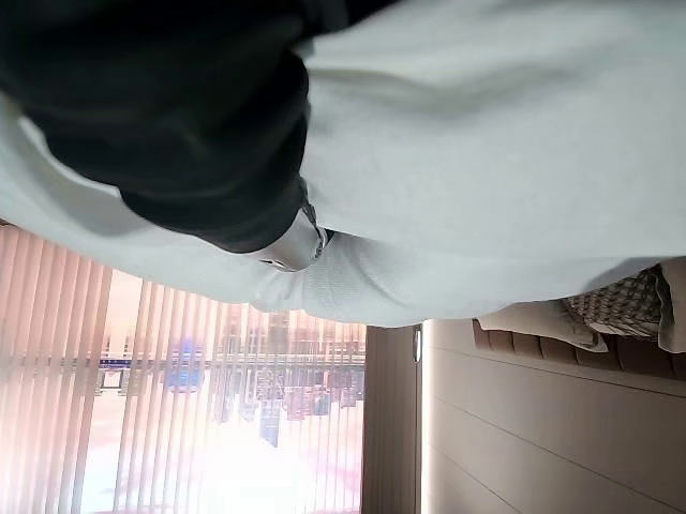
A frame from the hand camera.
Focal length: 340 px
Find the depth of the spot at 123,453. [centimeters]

Maybe 171.5 centimeters.

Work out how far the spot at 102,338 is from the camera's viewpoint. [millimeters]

1726 millimeters, roughly.

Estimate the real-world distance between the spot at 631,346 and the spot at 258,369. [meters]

approx 1.635 meters

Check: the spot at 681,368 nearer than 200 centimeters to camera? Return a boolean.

true

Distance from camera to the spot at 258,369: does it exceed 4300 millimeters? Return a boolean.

false

